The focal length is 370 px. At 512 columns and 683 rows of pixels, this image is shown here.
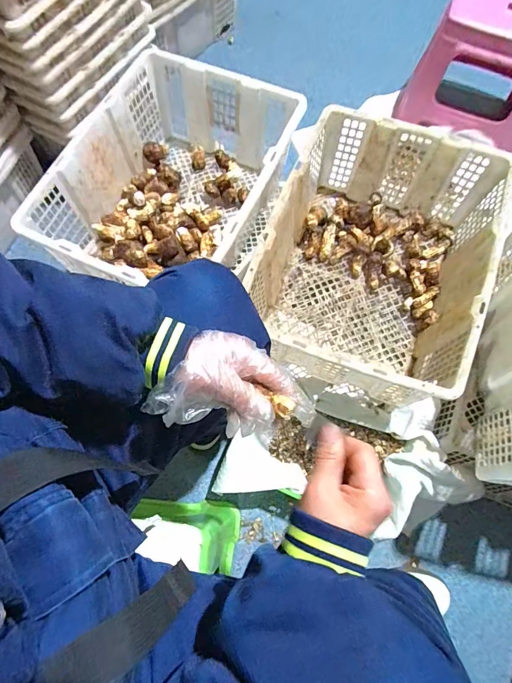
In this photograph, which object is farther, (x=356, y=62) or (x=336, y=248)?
(x=356, y=62)

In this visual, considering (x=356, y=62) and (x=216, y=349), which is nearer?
(x=216, y=349)

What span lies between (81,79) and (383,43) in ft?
4.773

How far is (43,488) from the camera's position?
233 mm

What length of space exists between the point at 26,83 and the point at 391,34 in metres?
1.557

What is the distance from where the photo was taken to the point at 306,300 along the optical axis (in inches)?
29.54

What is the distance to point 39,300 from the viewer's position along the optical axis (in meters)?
0.296

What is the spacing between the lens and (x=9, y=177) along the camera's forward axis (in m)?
0.946

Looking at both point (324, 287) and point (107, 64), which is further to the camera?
point (107, 64)

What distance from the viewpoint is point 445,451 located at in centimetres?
66.3

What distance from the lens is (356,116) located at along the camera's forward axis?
74.2 cm

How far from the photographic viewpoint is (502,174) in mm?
689

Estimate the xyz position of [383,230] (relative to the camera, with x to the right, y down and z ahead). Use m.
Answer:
(0.248, -0.211, 0.775)

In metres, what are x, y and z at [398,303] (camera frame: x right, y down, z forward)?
(0.273, -0.069, 0.748)

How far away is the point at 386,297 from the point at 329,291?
0.111 m

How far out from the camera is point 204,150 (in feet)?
2.911

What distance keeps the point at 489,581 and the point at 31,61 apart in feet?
4.402

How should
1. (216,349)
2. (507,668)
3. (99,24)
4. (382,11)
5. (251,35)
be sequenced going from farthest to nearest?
(382,11) → (251,35) → (99,24) → (507,668) → (216,349)

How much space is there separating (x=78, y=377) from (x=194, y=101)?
765 mm

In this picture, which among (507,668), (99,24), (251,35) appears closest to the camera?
(507,668)

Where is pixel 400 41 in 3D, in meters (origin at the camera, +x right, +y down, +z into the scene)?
(0.602, -1.245, 1.758)

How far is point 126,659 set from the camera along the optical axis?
20.8cm

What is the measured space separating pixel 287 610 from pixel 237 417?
156mm
